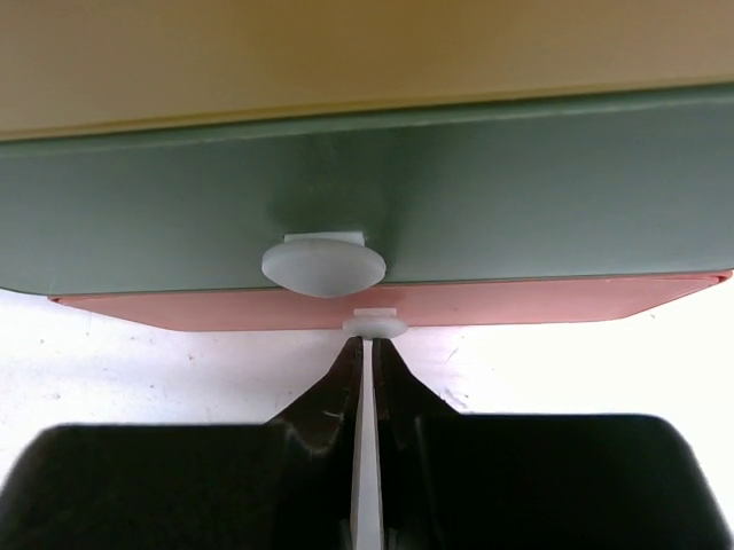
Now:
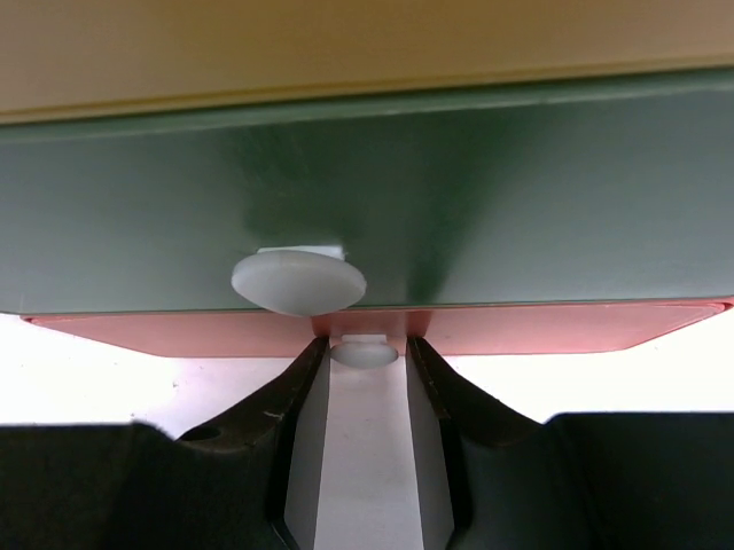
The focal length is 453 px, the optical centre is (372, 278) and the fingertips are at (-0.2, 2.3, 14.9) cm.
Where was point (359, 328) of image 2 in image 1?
[371, 303]
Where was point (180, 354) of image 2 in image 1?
[198, 329]
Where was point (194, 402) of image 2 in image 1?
[210, 374]
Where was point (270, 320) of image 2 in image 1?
[289, 297]
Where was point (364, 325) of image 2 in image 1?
[375, 300]
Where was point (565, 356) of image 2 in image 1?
[566, 325]
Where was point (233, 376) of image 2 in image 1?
[247, 348]
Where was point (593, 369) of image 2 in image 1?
[592, 337]
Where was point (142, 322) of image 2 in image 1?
[165, 301]
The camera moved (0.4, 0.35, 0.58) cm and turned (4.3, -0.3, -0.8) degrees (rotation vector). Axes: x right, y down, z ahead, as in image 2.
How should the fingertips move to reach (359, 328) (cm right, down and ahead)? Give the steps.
Match in image 1: (371, 303)
Lens distortion: small
With the camera's turn undone = (371, 303) rotated by (-4.3, 0.3, 0.8) degrees = (373, 337)
Parallax in x = 373 - 359 = 14 px
Pixels from centre = 373 - 372 = 1 px
Depth = (focal length · move right - pixels from centre · move ahead) / parallax = (453 · 0.4 - 1 · 0.58) / 14 = (181.2 - 0.58) / 14 = 180.62 / 14 = 12.9 cm
Right of the camera = (x - centre x) · depth / focal length = (359 - 372) · 12.9 / 453 = -0.4 cm
Down from the camera = (y - centre y) · depth / focal length = (328 - 278) · 12.9 / 453 = 1.4 cm
Offset = (right, down, depth) - fingertips = (-0.4, 1.4, 12.9) - (-0.2, 2.3, 14.9) = (-0.2, -0.9, -2.0) cm
Between the fingers? no
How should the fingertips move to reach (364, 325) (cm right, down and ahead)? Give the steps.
Match in image 1: (375, 300)
Lens distortion: small
With the camera's turn undone = (375, 300) rotated by (-4.3, 0.3, 0.8) degrees = (377, 334)
Parallax in x = 377 - 364 = 13 px
Pixels from centre = 377 - 372 = 5 px
Depth = (focal length · move right - pixels from centre · move ahead) / parallax = (453 · 0.4 - 5 · 0.58) / 13 = (181.2 - 2.9) / 13 = 178.3 / 13 = 13.7 cm
Right of the camera = (x - centre x) · depth / focal length = (364 - 372) · 13.7 / 453 = -0.2 cm
Down from the camera = (y - centre y) · depth / focal length = (325 - 278) · 13.7 / 453 = 1.4 cm
Offset = (right, down, depth) - fingertips = (-0.2, 1.4, 13.7) - (-0.2, 2.3, 14.9) = (0.0, -0.9, -1.2) cm
Between the fingers? maybe
